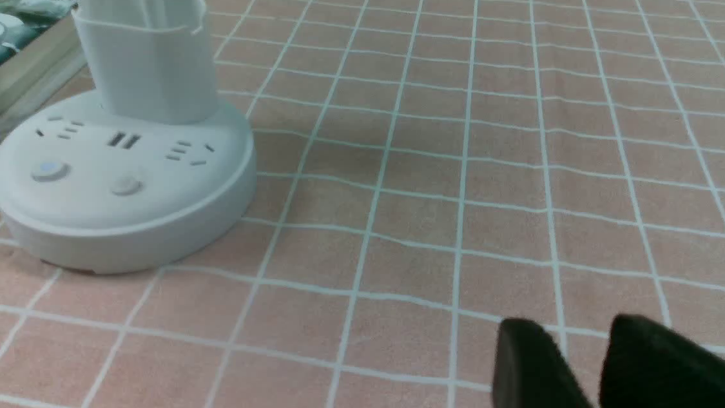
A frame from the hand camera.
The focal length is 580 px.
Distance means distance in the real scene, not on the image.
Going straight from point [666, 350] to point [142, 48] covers 26.6 cm.
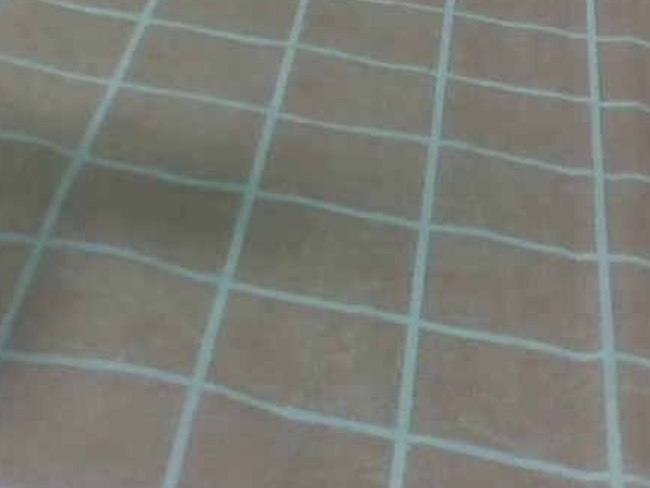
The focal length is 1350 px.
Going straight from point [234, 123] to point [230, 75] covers 2.4 cm.
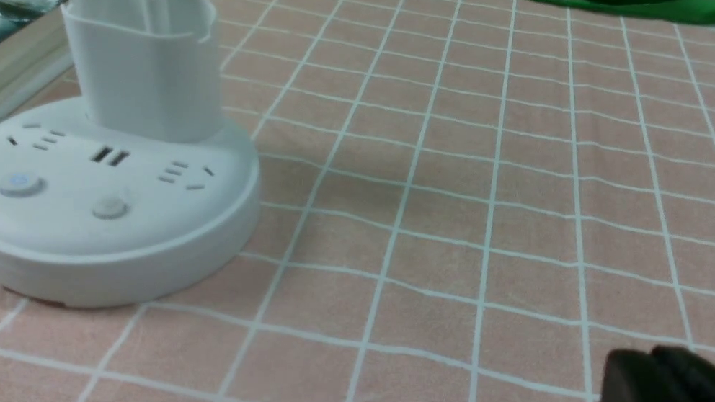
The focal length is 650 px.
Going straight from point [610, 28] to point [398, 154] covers 27.7 cm.
